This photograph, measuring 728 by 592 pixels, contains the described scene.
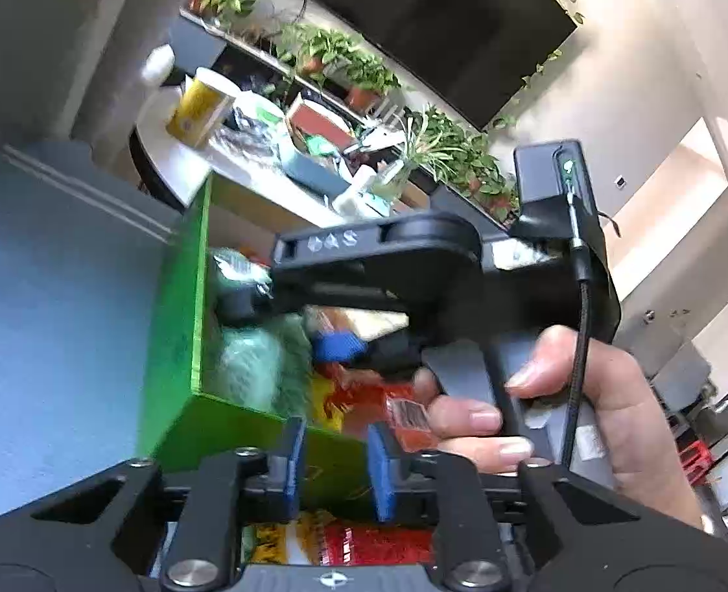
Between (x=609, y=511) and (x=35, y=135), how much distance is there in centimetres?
38.4

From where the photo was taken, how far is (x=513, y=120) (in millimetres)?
2577

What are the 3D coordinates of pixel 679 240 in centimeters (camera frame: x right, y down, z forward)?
(268.3, -50.0, 348.2)

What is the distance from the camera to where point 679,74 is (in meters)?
2.56

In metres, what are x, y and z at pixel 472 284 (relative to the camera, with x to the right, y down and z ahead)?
(0.038, -0.004, 0.166)

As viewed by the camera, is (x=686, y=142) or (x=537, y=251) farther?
(x=686, y=142)

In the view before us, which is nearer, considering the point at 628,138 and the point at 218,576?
the point at 218,576

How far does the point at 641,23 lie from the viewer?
7.463 feet

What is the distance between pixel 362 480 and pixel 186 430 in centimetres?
9.0

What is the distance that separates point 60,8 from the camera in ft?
0.63

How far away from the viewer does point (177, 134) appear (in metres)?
0.70

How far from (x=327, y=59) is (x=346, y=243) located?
2.09 meters

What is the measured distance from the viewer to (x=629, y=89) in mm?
2574

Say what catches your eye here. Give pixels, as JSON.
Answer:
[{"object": "green box", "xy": [180, 331]}]

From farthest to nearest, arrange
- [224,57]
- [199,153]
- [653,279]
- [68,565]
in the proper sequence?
[653,279], [224,57], [199,153], [68,565]

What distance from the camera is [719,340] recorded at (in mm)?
4109

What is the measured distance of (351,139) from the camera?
3.655ft

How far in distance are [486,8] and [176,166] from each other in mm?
2137
